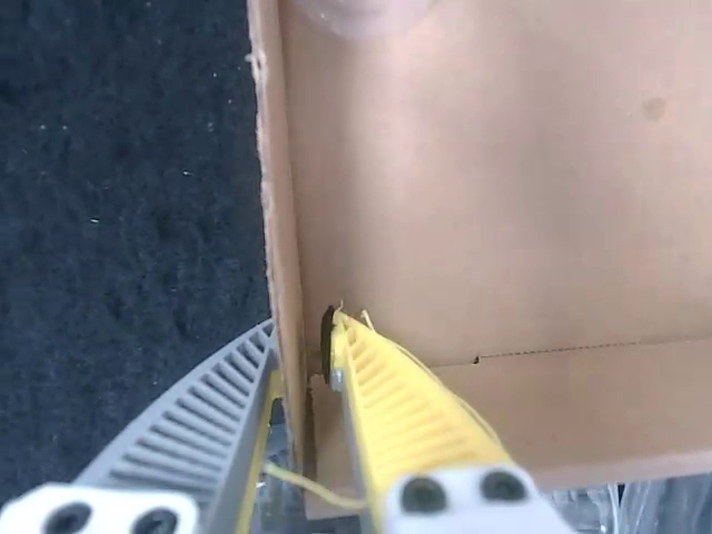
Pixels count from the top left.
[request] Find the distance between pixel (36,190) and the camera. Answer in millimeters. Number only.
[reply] 136
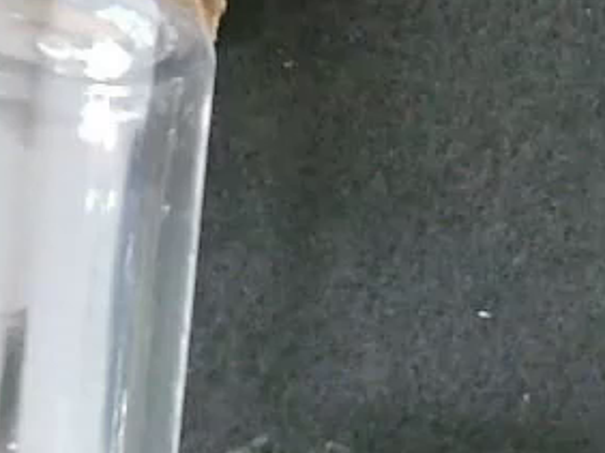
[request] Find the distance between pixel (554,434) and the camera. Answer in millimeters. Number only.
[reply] 133
